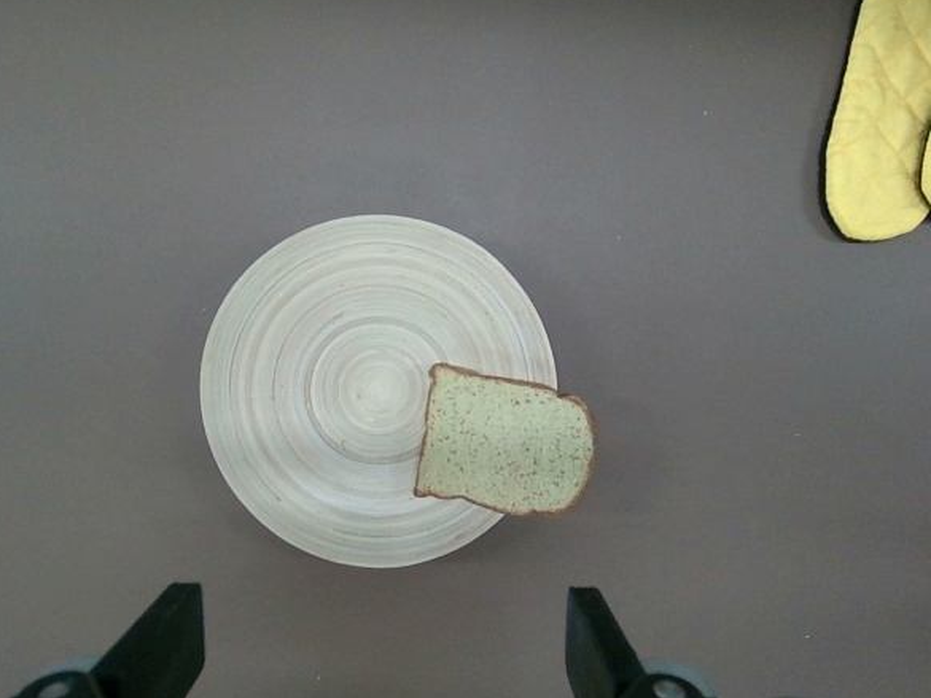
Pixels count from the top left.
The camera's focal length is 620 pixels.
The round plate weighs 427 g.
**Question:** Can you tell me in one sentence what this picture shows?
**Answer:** A slice of bread hangs partly over the edge of a round, pale plate on a grey surface, with a yellow quilted fabric item in the top right corner and two dark gripper fingers at the bottom.

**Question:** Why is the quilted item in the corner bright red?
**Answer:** It isn't red; it's yellow with a dark edge.

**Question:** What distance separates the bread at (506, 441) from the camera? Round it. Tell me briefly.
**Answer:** Seen from the camera, the bread at (506, 441) lies at a depth of 20 inches.

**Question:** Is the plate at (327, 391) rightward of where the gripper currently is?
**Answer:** no

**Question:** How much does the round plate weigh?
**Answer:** 427 g

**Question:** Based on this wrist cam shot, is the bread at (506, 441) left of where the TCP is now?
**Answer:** no

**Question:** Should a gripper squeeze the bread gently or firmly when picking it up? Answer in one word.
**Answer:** Gently

